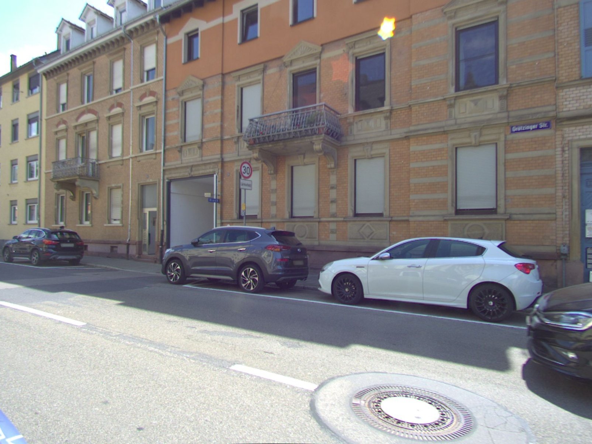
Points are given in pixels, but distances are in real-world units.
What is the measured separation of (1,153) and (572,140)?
32683mm

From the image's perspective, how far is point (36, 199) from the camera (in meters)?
23.1

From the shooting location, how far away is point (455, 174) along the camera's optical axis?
33.9ft

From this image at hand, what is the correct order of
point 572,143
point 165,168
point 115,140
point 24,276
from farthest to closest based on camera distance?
point 115,140
point 165,168
point 24,276
point 572,143

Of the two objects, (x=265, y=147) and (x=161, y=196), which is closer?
(x=265, y=147)

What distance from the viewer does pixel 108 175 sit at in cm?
1880

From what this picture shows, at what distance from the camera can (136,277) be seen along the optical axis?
11.3 metres

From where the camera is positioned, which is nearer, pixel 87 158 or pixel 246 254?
pixel 246 254

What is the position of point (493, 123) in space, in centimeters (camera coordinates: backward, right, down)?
(-986, 511, -248)

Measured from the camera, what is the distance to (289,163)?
13166 millimetres

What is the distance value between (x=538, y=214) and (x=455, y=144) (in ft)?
8.62

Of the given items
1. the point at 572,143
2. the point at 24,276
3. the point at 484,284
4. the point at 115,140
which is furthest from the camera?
the point at 115,140

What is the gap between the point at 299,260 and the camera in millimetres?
9236

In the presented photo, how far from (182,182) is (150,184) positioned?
177cm

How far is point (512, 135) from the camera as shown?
9.58 meters

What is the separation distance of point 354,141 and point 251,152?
13.6ft

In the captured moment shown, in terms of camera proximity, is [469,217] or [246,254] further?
[469,217]

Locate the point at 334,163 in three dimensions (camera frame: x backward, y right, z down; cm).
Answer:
(-1202, 124, -184)

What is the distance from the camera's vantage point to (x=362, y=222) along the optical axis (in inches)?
459

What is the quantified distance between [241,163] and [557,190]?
988 cm

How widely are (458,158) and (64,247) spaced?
1544 centimetres

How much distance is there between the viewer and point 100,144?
19187mm

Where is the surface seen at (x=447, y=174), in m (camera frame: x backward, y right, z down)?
(-10.37, 4.14, -1.26)
